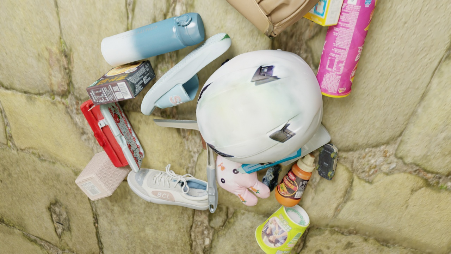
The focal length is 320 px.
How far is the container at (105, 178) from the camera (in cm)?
88.6
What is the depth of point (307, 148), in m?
0.73
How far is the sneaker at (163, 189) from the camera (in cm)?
86.1
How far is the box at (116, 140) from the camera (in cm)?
80.0
